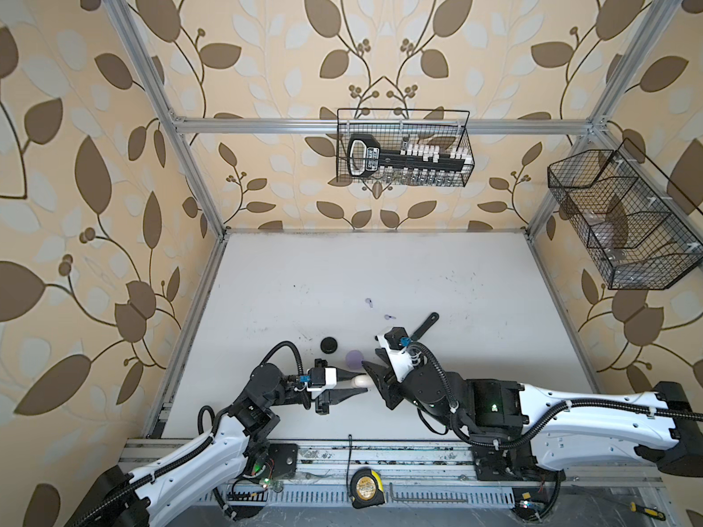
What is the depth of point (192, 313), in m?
1.061
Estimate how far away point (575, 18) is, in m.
0.754
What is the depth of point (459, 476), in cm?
74.0
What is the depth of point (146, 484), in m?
0.460
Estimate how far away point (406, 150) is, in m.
0.834
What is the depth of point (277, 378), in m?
0.590
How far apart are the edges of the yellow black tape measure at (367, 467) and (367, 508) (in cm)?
7.3
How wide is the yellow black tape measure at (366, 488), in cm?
7.4
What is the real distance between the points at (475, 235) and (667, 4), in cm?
72.7
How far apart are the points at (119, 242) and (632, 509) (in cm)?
126.1
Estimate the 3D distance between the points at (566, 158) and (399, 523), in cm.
94.5
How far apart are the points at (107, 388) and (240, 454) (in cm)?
36.8
